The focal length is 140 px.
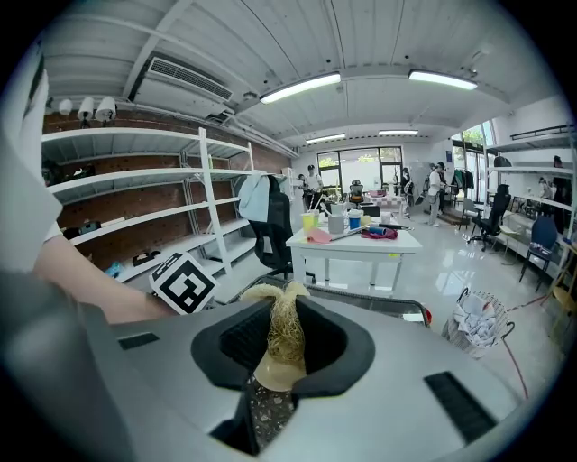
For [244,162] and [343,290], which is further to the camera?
[244,162]

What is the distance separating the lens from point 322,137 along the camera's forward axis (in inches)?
140.61

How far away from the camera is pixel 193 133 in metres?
1.77

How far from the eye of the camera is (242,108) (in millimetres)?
2029

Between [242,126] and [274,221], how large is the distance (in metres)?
2.54

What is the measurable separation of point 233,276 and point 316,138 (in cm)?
420.8

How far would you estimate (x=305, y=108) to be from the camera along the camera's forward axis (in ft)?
8.23

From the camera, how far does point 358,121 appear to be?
2797 mm

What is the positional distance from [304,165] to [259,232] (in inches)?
177.44

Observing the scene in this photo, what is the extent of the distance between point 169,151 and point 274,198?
1.82m

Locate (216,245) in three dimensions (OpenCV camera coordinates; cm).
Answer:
(-125.4, 31.6, 226.7)

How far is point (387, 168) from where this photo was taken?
3.96 meters

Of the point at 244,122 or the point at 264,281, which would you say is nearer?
the point at 264,281

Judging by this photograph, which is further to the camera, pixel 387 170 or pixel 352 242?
pixel 387 170

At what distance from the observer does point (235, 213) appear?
276.4cm

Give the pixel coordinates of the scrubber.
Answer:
(283, 330)

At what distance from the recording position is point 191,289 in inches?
5.68

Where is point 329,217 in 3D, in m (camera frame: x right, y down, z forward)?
(0.223, -0.054, 0.694)
